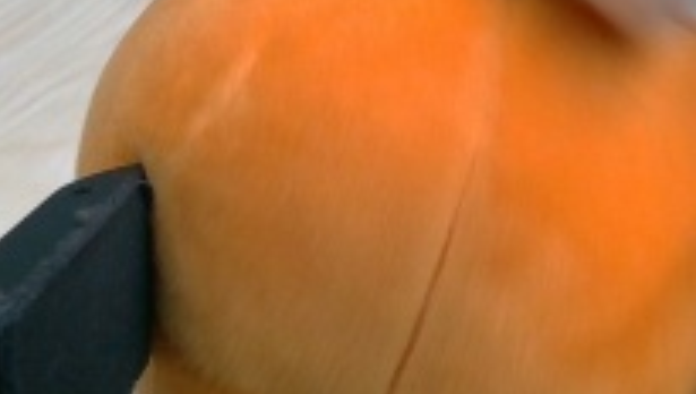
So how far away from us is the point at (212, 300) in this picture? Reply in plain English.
The depth at the point at (212, 300) is 8.1 cm.

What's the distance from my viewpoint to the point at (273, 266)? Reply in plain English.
The camera sees the point at (273, 266) at a depth of 7.8 cm.

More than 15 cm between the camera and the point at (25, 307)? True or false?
False.

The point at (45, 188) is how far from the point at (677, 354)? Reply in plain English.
A straight line from the point at (677, 354) to the point at (45, 188) would be 17.2 cm long.

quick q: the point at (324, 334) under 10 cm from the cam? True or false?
True.

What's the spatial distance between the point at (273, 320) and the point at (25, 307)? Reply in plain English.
The point at (273, 320) and the point at (25, 307) sit about 2.5 cm from each other.

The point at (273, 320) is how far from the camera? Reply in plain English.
The depth of the point at (273, 320) is 7.8 cm.

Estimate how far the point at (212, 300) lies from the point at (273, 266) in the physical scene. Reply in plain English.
The Euclidean distance from the point at (273, 266) to the point at (212, 300) measures 0.9 cm.

